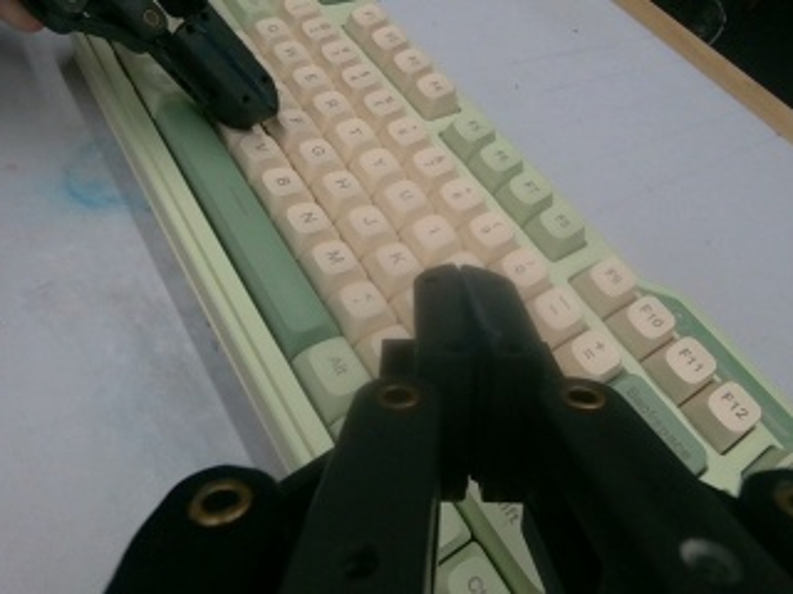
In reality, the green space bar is 1.7 centimeters wide.
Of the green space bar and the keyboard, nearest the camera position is the green space bar.
